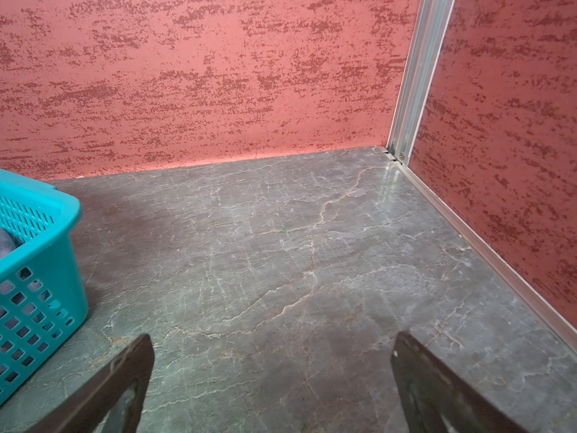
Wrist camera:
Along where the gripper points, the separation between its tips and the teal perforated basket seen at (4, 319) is 5 cm.
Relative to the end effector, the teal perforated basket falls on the left.
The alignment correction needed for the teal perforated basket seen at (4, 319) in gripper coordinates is 18 cm to the left and 5 cm down.
